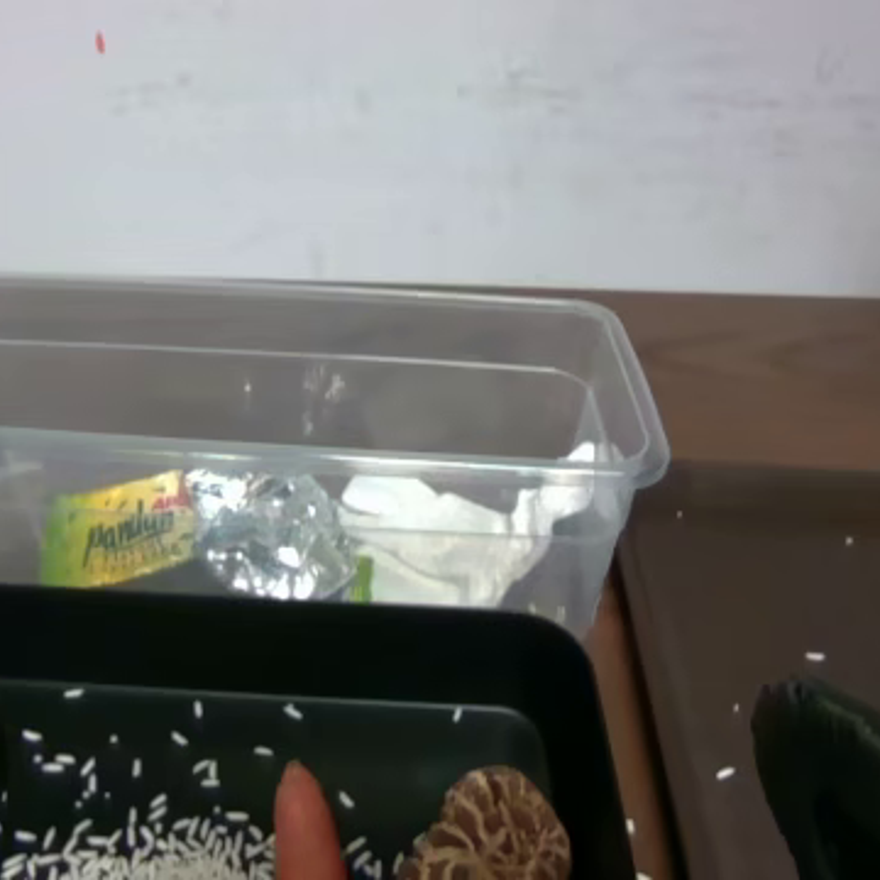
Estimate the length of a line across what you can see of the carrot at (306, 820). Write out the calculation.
True size ≈ 1.7 cm
Edges: (274, 822), (333, 819)
Size in the image = √((333 − 274)² + (822 − 819)²) = 59 px
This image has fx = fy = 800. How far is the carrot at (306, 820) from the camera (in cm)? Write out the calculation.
Distance from the camera = focal length × true size / size in the image = 800 × 1.7 / 59 = 23.1 cm
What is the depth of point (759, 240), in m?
0.590
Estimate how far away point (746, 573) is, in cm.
35.0
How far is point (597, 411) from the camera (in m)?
0.336
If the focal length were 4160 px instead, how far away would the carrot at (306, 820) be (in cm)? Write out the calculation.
Distance from the camera = focal length × true size / size in the image = 4160 × 1.7 / 59 = 119.9 cm
